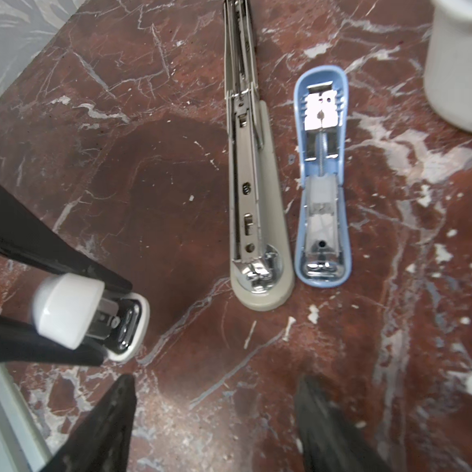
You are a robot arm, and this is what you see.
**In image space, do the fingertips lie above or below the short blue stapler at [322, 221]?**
Below

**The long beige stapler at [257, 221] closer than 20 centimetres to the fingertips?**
Yes

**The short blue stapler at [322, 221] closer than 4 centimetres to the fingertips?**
No

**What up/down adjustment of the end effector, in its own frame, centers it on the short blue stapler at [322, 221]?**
2.5 centimetres up

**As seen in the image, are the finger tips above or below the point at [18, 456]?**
Above

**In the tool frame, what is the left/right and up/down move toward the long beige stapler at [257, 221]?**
2.7 centimetres right, 2.4 centimetres up

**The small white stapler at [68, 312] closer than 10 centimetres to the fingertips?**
Yes

